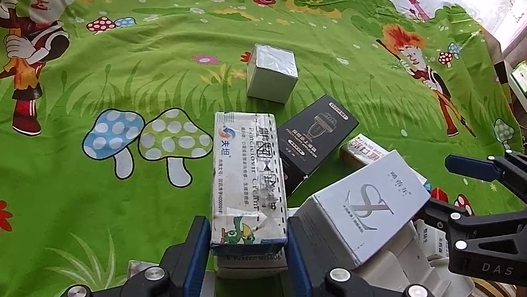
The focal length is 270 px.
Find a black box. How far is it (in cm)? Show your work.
Position in the image: (318, 130)
Edge pixels: (285, 122), (323, 159)
Size in the image = √((323 − 285)² + (159 − 122)²) = 53 px
Physical size ≈ 3.8 cm
Depth = focal length × physical size ÷ size in the image = 270 × 3.8 ÷ 53 = 19.4 cm
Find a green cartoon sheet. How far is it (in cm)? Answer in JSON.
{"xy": [125, 22], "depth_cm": 28.1}
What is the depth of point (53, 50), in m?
0.220
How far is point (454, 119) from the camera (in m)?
0.344
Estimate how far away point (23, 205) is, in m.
0.130
